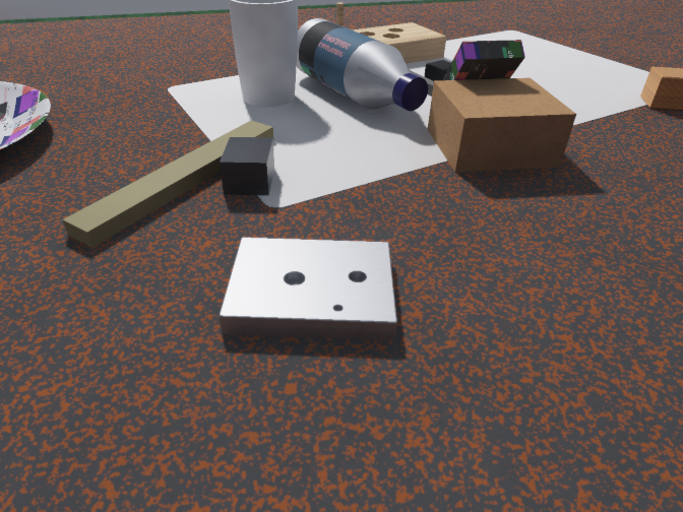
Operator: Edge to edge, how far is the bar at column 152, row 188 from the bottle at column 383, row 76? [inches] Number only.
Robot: 3.6
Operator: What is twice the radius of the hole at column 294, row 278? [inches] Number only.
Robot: 0.5
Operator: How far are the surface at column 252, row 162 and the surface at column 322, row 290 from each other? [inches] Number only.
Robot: 5.0
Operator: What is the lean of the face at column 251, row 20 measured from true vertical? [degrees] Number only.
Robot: 2
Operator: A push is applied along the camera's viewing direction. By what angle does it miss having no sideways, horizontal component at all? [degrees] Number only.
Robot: 52
